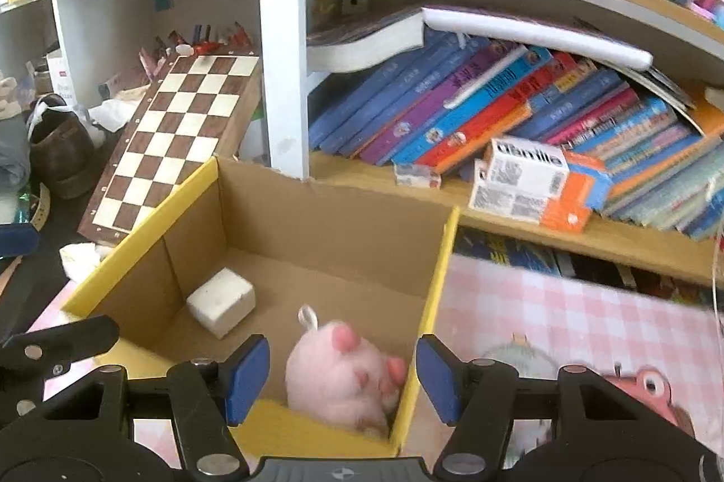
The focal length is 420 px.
**Question:** To put a marker next to the plush toy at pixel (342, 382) on the side nearest the white block at pixel (218, 304), should it go on the left or right of the plush toy in the photo? Return JSON.
**Answer:** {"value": "left"}

**Question:** Moving a pointer leftward across the image, is the plush toy reached after the white block at pixel (218, 304)? Return JSON.
**Answer:** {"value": "no"}

**Question:** Would turning the camera left swing it away from or toward the chessboard at pixel (193, 115)? Return JSON.
**Answer:** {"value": "toward"}

**Question:** Turn the image a quarter turn anticlockwise: which of the plush toy or the white block at pixel (218, 304) is then nearer the left-hand edge? Return JSON.
**Answer:** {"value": "the white block"}

